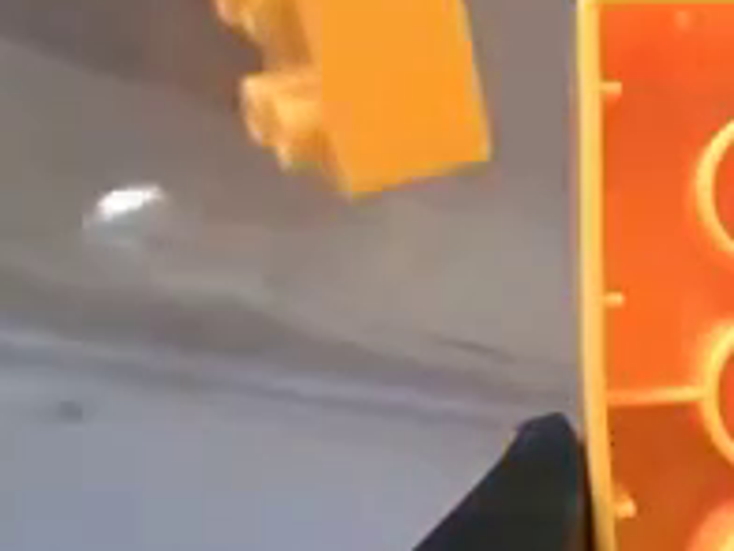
| camera-to-spot at x=559, y=541 distance | 8 cm. |
| viewer distance to the spot at x=147, y=1 | 17 cm. |
| the spot at x=473, y=350 observed depth | 20 cm. |
